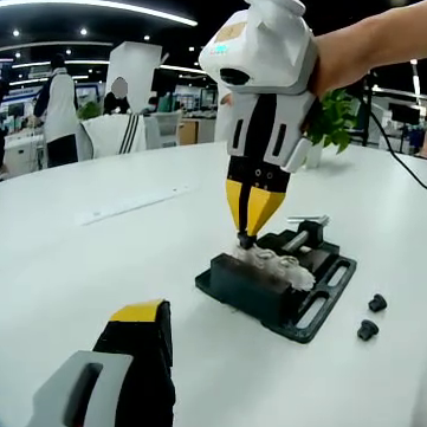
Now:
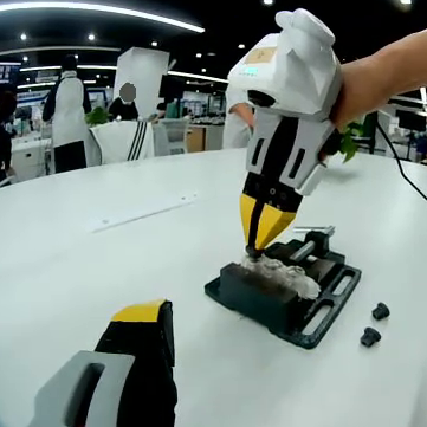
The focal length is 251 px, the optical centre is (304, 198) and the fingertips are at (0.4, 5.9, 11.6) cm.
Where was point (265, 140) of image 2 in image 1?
[244, 120]
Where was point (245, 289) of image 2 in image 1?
[236, 280]
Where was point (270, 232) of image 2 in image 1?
[260, 216]
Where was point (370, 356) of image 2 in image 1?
[367, 350]
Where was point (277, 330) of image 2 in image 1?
[270, 323]
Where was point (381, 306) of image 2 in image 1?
[378, 298]
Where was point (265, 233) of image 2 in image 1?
[255, 218]
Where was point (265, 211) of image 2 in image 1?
[253, 194]
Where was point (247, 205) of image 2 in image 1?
[234, 190]
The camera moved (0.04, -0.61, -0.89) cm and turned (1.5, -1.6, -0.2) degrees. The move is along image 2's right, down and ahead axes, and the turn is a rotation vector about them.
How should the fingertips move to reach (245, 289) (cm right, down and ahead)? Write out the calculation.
Same point in image 1: (236, 280)
Lens distortion: small
Corrected for the turn = (236, 280) rotated by (-1.5, 1.6, 0.2) degrees = (243, 286)
Parallax in y = 286 - 289 = -3 px, too small to triangulate
Estimated depth ≈ 21.7 cm
Right of the camera ≈ -5.4 cm
Down from the camera ≈ 8.4 cm
From the fingertips = (right, down, depth) - fingertips = (-5.4, 8.4, 21.7) - (0.4, 5.9, 11.6) = (-5.8, 2.5, 10.1) cm
Between the fingers? no
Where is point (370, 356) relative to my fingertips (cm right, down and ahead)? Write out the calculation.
Same point in image 1: (367, 350)
Lens distortion: too large to triangulate
Estimated depth ≈ 19.3 cm
Right of the camera ≈ 6.1 cm
Down from the camera ≈ 14.7 cm
From the fingertips = (right, down, depth) - fingertips = (6.1, 14.7, 19.3) - (0.4, 5.9, 11.6) = (5.7, 8.8, 7.7) cm
Between the fingers? no
